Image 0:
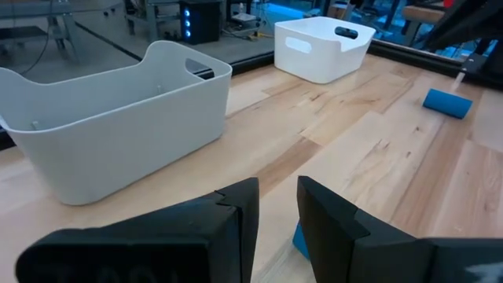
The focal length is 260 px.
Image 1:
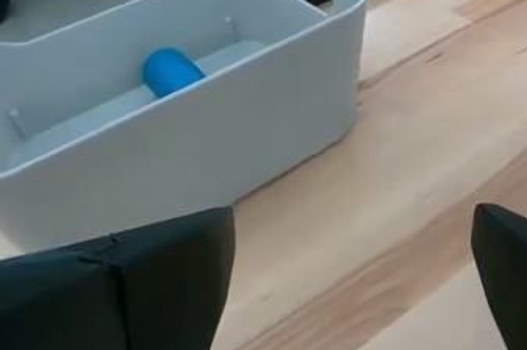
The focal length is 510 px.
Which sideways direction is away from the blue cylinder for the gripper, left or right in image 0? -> Left
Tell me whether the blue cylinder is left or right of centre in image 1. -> Left
